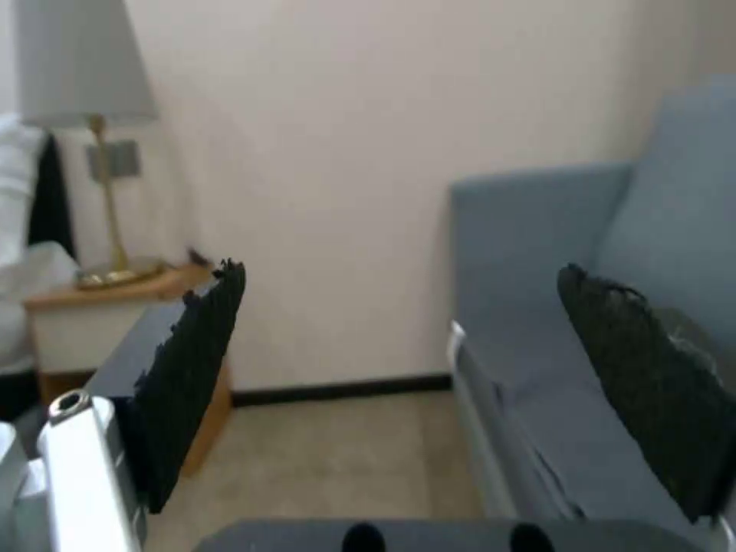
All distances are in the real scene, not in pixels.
Quick check: how far is the spot at (388, 403) from the spot at (652, 45)?
Answer:
About 120.6 centimetres apart.
How far from the camera would you say the spot at (522, 283) is?
Answer:
It's roughly 110.4 centimetres from the lens.
How far from the camera would you say the spot at (288, 142) is?
Answer:
Around 125.7 centimetres.
